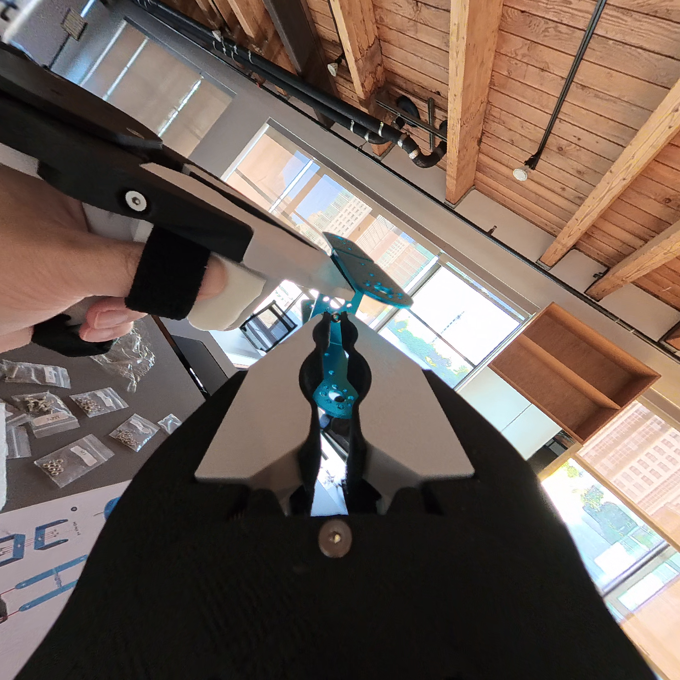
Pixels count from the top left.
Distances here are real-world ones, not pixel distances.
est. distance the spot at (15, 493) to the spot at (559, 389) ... 343.7 cm
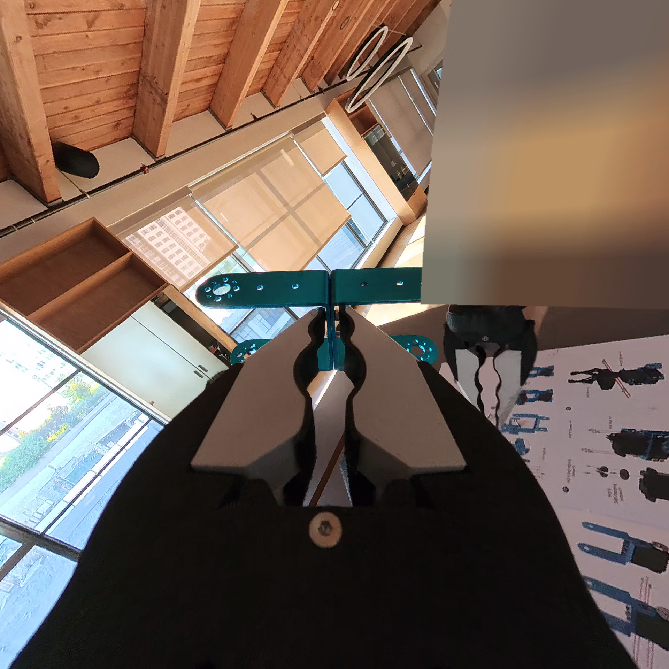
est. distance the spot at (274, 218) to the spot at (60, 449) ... 363.3 cm
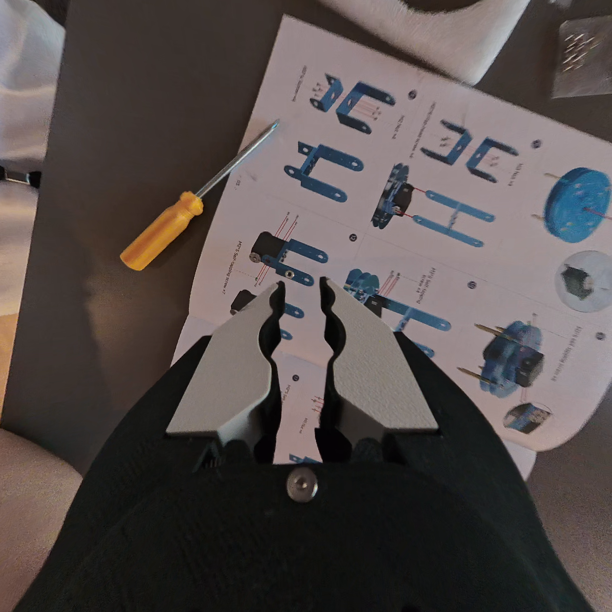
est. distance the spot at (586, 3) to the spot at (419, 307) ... 19.6 cm
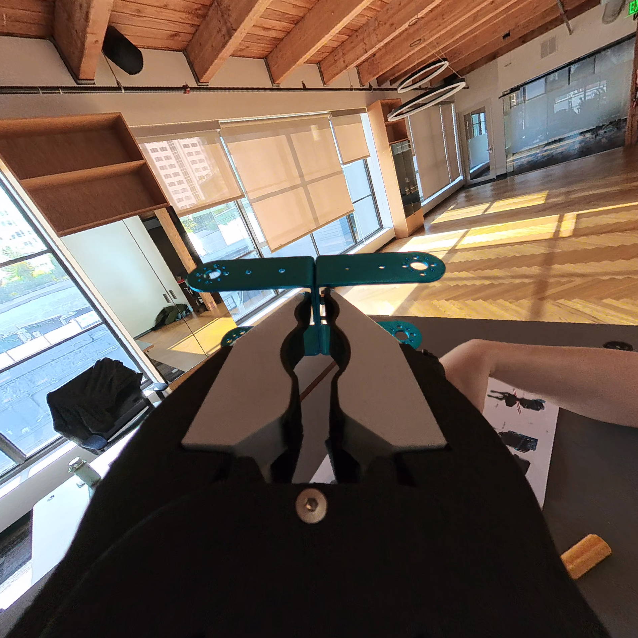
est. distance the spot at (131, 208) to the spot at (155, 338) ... 207.6 cm
